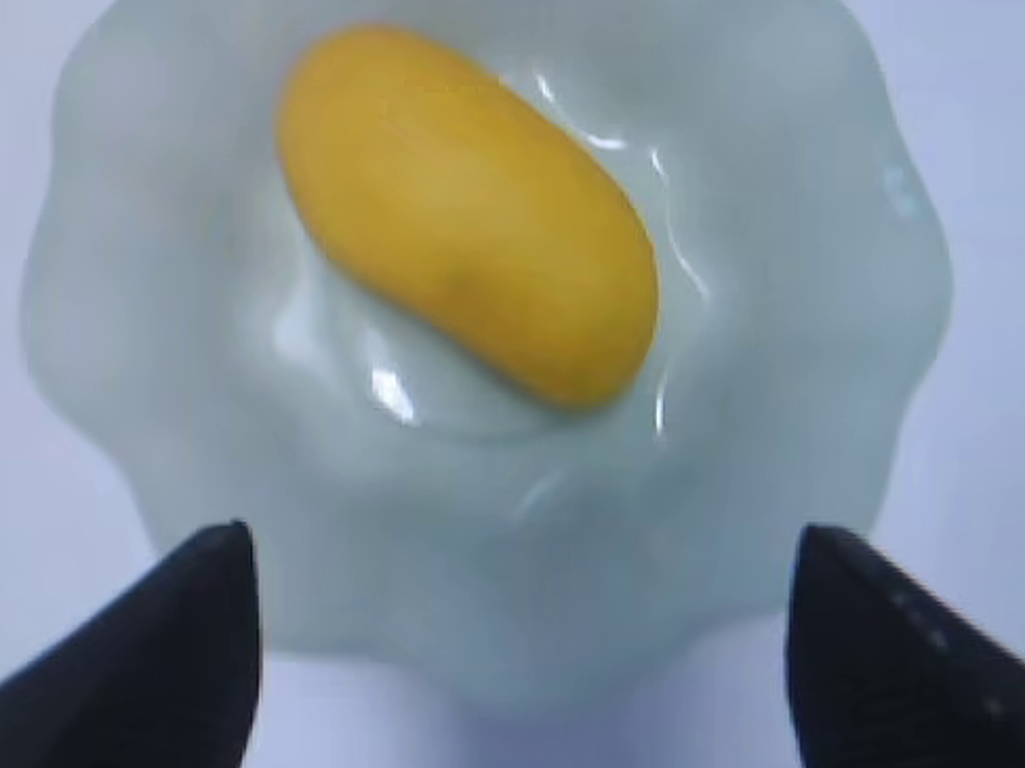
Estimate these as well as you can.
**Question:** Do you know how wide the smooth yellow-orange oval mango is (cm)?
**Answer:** 5.8 centimetres

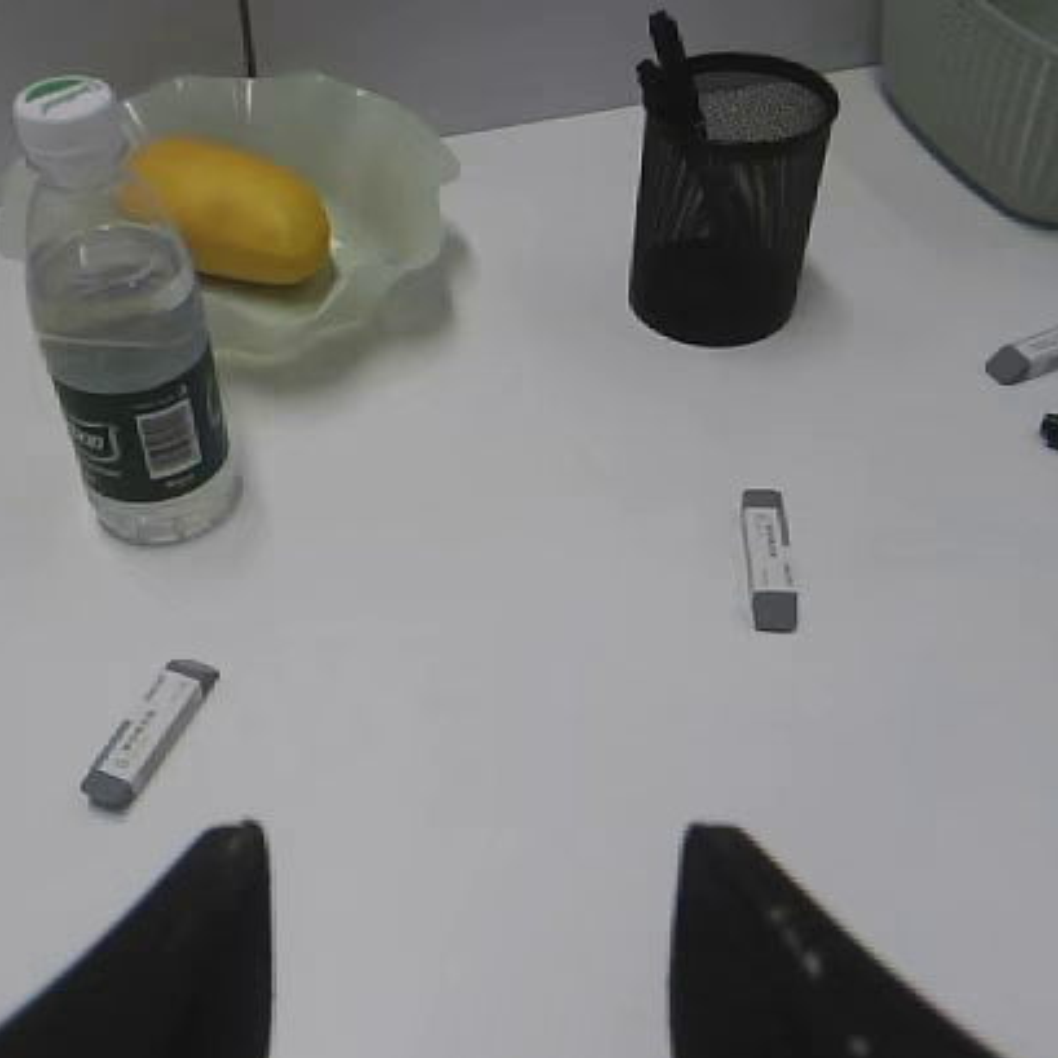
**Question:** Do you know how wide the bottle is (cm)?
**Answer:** 5.7 centimetres

